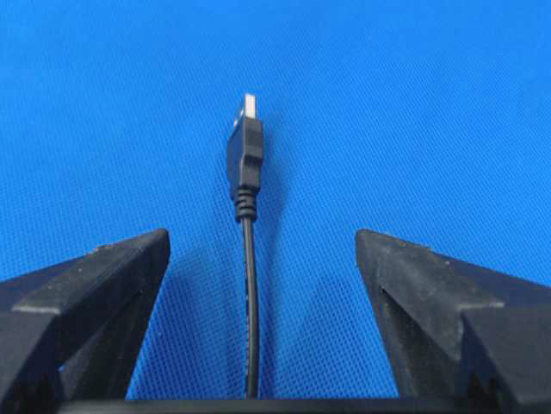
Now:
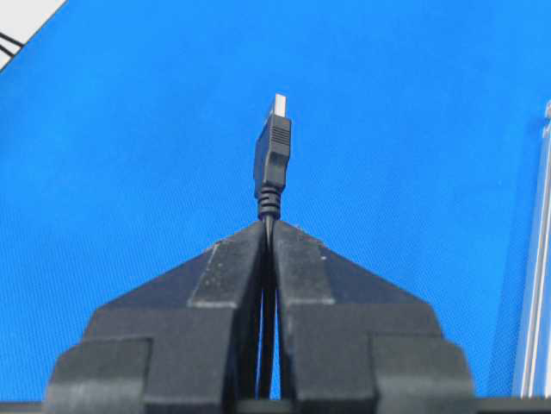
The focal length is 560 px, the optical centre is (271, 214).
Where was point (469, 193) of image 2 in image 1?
[535, 83]
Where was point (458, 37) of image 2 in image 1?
out of view
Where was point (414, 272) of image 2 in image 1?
[472, 176]
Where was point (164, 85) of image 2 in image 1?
out of view
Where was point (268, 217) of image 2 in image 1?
moved
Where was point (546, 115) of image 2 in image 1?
out of view
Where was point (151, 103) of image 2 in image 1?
out of view
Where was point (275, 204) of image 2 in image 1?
moved
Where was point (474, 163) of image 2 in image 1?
[539, 49]
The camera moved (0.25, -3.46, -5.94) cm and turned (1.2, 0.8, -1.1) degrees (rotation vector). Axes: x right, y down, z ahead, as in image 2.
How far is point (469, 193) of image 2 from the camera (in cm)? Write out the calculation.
In image 1: (535, 83)
Lens distortion: small
Corrected for the turn = (535, 83) rotated by (-1.2, -0.8, 1.1) degrees = (527, 101)
Disparity in y = 101 - 193 = -92 px
Pixels from centre = 101 - 214 = -113 px
Depth = (focal length * move down - pixels from centre * move ahead) / disparity = (560 * (-3.46) - (-113) * (-5.94)) / (-92) = (-1937.6 - 671.22) / (-92) = -2608.82 / (-92) = 28.4 cm
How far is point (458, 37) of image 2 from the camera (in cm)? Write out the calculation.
In image 1: out of view, so can't triangulate
Estimated depth: about 34.5 cm
